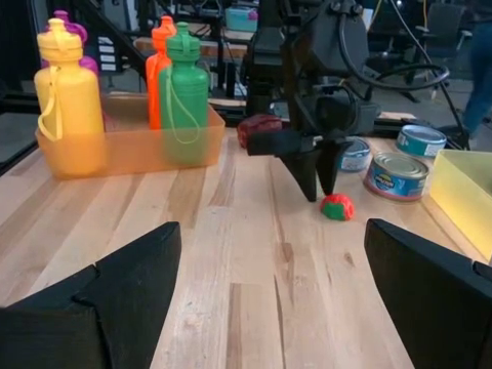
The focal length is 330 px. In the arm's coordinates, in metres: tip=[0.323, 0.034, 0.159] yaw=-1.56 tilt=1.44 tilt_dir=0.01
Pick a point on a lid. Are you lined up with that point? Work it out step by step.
Lid: pixel (183, 45)
Where the gripper would land if it went straight down: below the picture
Offset right in the picture: about -0.102 m
Offset up in the picture: about 0.399 m
Picture right, in the arm's axes = (cos(yaw), sin(yaw)) = (cos(-1.56), sin(-1.56)) = (0.011, -1.000)
Picture up, in the arm's axes = (-sin(yaw), cos(yaw)) = (1.000, 0.011)
Move = offset right * picture right + offset up * picture up = -0.102 * (0.011, -1.000) + 0.399 * (1.000, 0.011) = (0.398, 0.106) m
Target = tip + move = (0.323, 0.034) + (0.398, 0.106) = (0.721, 0.140) m
Length of the move = sqrt(0.398^2 + 0.106^2) = 0.412 m
Lined up (within 0.02 m)? 0.412 >= 0.02, so no
